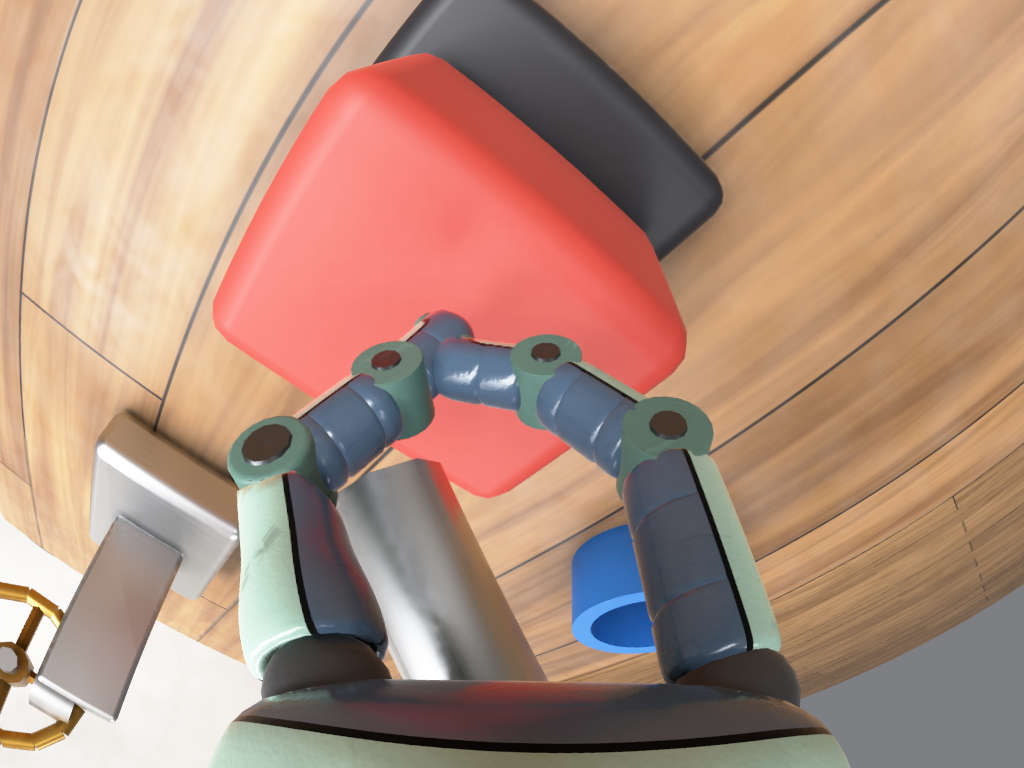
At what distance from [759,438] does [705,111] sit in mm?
175

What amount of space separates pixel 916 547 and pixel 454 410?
7.912 ft

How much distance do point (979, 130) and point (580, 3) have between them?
0.598ft

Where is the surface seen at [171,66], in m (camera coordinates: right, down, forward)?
(-0.139, -0.130, 0.153)

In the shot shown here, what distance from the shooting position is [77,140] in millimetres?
168

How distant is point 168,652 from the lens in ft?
7.017

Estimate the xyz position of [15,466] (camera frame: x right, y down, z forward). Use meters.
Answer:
(-0.509, 0.085, 0.355)

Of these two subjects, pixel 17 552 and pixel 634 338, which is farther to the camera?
pixel 17 552

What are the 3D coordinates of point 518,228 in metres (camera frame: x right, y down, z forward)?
(0.001, -0.029, 0.096)

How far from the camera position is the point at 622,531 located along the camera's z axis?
1.019 feet

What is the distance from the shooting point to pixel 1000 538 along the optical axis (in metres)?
1.658

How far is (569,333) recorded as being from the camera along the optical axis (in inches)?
4.28

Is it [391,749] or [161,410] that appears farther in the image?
[161,410]

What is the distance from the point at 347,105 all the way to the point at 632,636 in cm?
36.1

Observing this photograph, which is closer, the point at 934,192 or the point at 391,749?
the point at 391,749

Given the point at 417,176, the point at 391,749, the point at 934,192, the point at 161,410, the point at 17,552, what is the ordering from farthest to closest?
the point at 17,552
the point at 161,410
the point at 934,192
the point at 417,176
the point at 391,749

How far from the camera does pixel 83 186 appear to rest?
0.184 meters

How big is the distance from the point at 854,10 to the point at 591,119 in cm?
11.8

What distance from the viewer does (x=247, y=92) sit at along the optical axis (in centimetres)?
16.3

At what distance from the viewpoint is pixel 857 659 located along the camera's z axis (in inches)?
98.35

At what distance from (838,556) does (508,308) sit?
1.242 ft

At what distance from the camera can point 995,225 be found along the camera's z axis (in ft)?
0.547

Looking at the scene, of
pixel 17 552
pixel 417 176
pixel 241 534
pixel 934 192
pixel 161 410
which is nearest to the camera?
pixel 241 534
